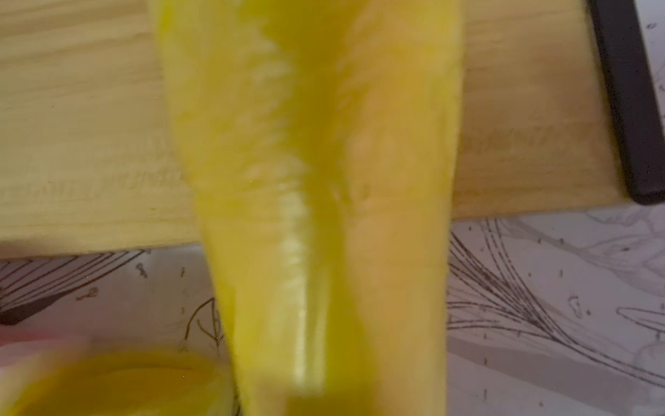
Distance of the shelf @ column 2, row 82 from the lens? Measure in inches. 5.7 inches
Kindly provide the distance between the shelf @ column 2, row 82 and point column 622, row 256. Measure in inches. 9.1 inches
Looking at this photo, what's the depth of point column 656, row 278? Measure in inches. 4.4 inches
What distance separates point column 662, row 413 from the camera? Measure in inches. 4.2 inches
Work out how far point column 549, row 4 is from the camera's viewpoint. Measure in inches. 4.7 inches
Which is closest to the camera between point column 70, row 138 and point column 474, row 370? Point column 474, row 370
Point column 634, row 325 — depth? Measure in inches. 4.4 inches
